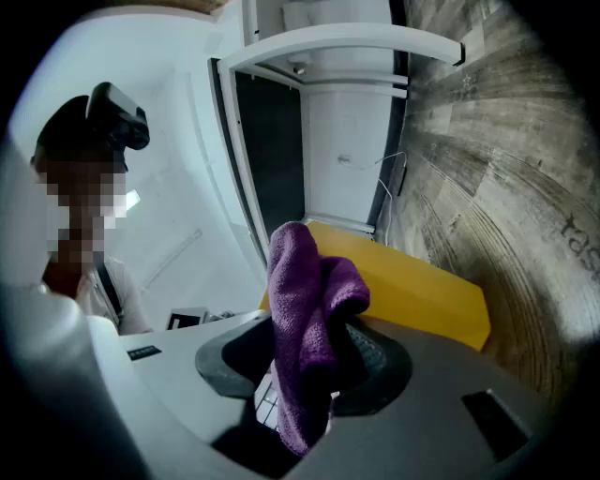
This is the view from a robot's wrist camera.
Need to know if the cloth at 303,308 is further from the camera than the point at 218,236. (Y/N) N
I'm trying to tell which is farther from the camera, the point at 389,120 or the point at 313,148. point at 313,148
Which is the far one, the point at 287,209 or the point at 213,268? point at 213,268
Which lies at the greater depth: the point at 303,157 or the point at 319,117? point at 303,157
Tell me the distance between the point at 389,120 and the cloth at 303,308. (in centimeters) 117.5
